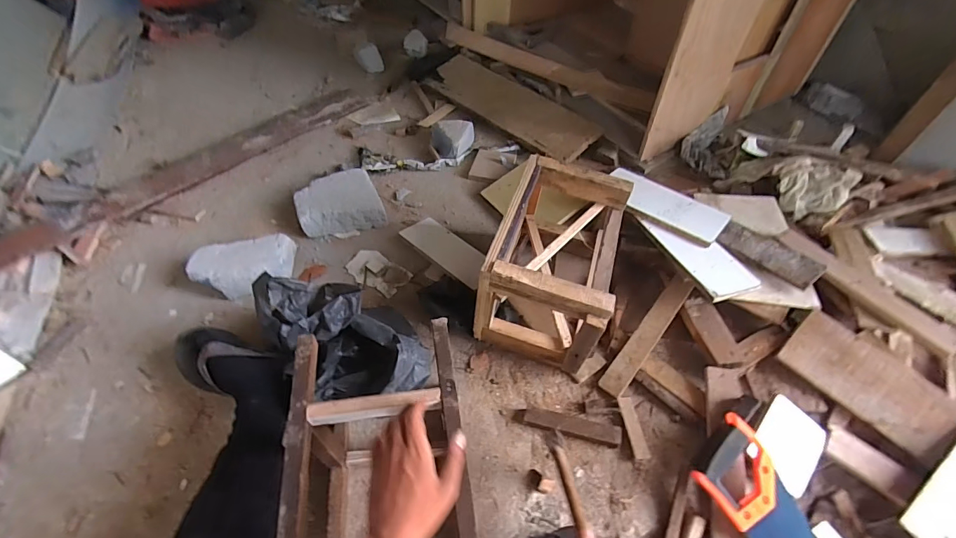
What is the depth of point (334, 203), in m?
1.073
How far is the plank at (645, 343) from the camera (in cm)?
85.7
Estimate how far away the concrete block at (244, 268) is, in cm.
97.7
